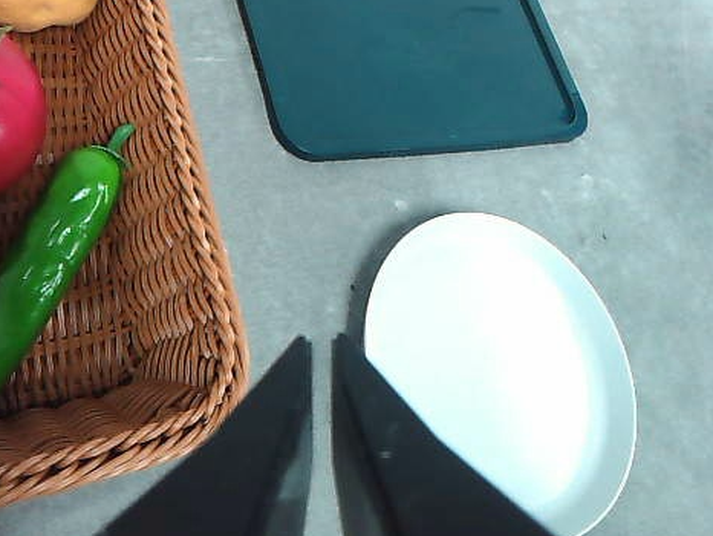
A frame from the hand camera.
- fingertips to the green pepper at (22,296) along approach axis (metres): 0.145
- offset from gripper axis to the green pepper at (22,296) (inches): left 4.9, down 2.7
